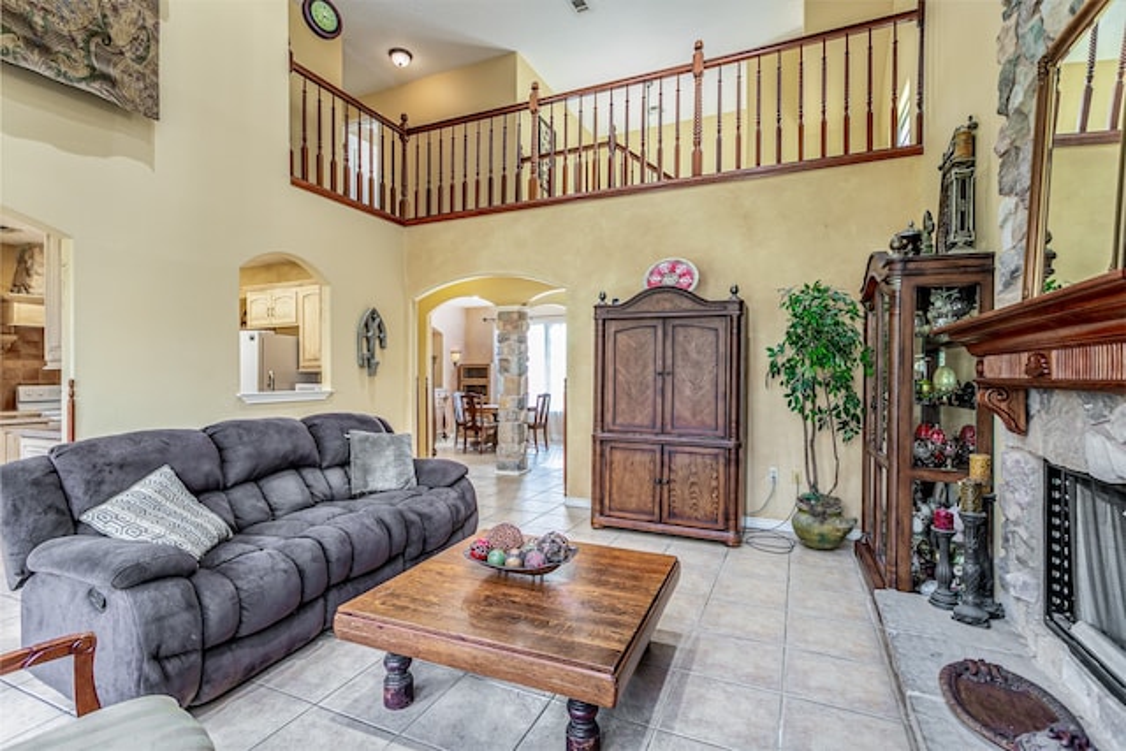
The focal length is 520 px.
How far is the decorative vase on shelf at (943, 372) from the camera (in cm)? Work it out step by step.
Opposite edges: (938, 352), (955, 389)
True size ≈ 21.5 cm
Apparent size = √((955 - 938)² + (389 - 352)²) = 41 px
Depth = focal length · true size / apparent size = 520 · 21.5 / 41 = 272.7 cm
